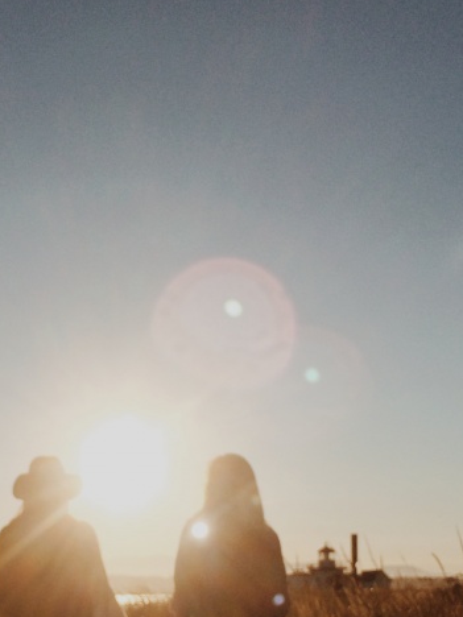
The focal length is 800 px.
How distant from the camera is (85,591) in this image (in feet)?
14.6

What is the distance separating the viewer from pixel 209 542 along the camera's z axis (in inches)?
189

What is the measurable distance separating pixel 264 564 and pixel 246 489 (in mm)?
479

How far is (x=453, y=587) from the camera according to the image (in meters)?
8.74

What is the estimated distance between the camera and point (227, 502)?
487 cm

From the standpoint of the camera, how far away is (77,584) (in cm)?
440

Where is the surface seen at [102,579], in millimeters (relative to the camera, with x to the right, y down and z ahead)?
(-781, 1654, 4638)

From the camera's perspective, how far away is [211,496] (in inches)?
194

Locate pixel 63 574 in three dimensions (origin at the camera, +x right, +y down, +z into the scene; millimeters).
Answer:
(-957, 1532, 4364)

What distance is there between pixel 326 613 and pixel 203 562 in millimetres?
4818

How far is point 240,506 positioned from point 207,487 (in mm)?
264

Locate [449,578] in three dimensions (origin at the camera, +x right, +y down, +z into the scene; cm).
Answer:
(220, 277, 811)

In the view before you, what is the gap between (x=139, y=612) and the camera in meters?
14.5

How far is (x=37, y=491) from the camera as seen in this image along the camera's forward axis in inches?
180

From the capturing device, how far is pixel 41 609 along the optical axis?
4.28 metres
